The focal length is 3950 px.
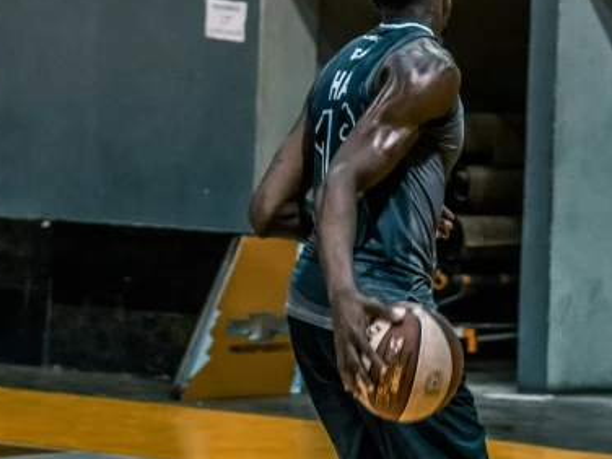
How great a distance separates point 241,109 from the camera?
28.2 metres

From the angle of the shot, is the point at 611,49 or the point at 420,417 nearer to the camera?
the point at 420,417

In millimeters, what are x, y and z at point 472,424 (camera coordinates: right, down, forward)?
(423, 493, 10026)

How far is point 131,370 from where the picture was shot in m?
28.0

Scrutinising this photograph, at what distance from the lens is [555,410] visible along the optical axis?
82.1 feet

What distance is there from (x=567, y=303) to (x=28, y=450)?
6381mm

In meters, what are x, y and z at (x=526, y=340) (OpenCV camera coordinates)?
(1.48, 0.75, 26.47)

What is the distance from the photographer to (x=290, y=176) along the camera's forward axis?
10.3m

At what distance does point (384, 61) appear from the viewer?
9806 millimetres

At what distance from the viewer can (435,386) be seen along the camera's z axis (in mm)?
9191

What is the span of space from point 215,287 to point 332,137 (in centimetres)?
1552

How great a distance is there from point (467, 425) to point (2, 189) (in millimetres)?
20260

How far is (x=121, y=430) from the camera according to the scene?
22.5 meters

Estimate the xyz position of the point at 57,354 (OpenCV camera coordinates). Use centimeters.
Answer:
(-180, 90, 2873)

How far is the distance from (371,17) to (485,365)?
2.77m

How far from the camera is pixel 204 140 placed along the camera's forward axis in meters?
28.5

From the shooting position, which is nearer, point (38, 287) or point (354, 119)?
point (354, 119)

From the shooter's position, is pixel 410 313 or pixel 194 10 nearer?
pixel 410 313

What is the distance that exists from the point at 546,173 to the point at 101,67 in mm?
4359

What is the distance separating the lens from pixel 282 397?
84.9 feet

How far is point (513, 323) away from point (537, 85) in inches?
207
